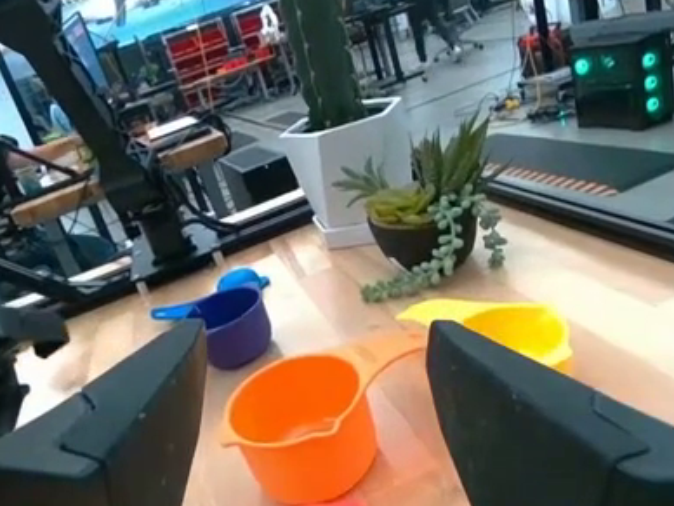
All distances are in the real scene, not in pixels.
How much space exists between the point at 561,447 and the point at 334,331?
1.404 ft

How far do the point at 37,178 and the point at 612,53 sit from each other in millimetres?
3254

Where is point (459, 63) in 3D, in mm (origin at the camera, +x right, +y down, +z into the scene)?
(1135, -1796, 5500)

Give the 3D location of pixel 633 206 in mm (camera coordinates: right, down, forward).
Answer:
(1267, -203, 2594)

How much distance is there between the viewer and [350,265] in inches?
24.07

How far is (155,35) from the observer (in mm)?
4420

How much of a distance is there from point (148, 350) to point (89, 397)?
18 millimetres

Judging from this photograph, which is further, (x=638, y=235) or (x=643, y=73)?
(x=643, y=73)

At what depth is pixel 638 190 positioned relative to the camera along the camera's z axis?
273.8 centimetres

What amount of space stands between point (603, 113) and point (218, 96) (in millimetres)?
2868

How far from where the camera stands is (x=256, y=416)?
1.172 ft

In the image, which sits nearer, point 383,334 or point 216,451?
point 216,451

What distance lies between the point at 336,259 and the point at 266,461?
35.1 cm

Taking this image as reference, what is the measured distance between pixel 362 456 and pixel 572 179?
3.016m

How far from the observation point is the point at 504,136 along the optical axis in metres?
4.103

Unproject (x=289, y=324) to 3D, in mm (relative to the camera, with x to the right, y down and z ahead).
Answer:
(-47, 67, 529)

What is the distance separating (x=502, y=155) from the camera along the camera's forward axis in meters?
3.726

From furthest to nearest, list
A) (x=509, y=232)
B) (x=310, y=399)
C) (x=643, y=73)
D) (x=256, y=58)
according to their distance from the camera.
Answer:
(x=256, y=58) → (x=643, y=73) → (x=509, y=232) → (x=310, y=399)

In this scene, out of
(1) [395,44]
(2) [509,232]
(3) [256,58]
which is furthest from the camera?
(1) [395,44]

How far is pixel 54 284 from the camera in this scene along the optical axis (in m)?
0.698

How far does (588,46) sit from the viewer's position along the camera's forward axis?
3.595m

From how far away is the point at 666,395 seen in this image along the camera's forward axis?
0.332m

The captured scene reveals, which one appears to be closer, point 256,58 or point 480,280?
point 480,280
